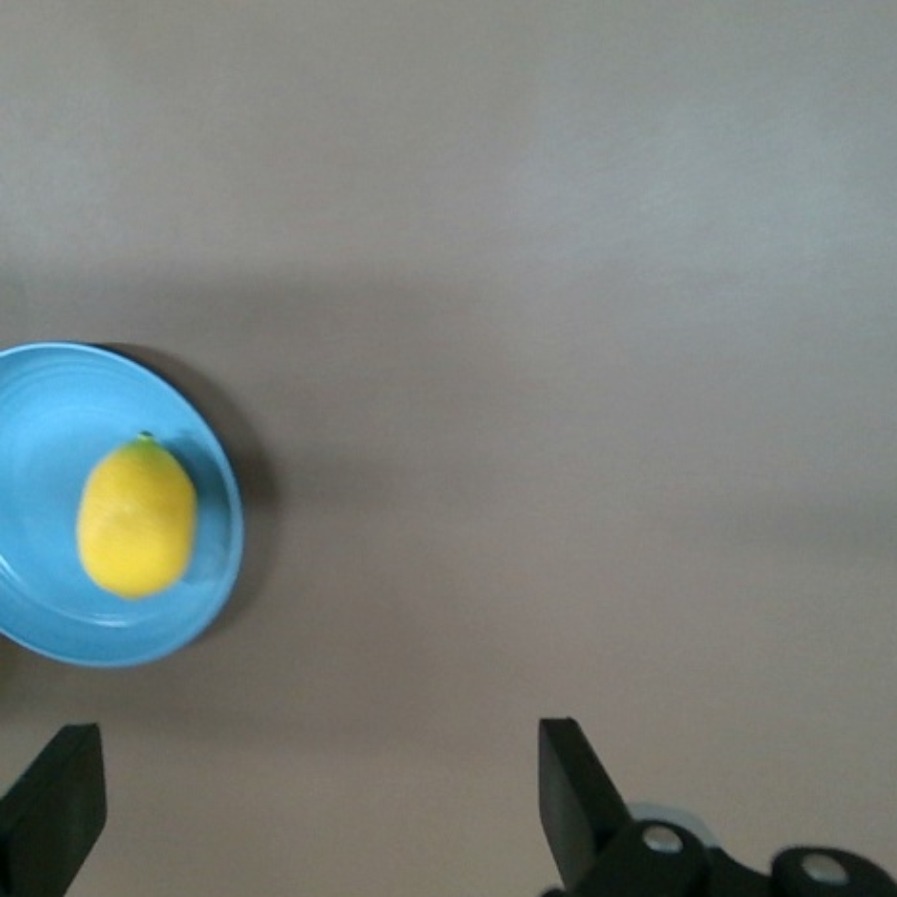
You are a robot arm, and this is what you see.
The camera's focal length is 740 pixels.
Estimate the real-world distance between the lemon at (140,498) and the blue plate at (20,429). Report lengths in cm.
11.0 cm
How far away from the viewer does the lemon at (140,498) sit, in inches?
15.3 in
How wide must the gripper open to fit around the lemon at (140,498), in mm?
61 mm
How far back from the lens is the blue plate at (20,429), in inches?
17.4 in
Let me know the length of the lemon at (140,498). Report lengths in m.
0.087 m
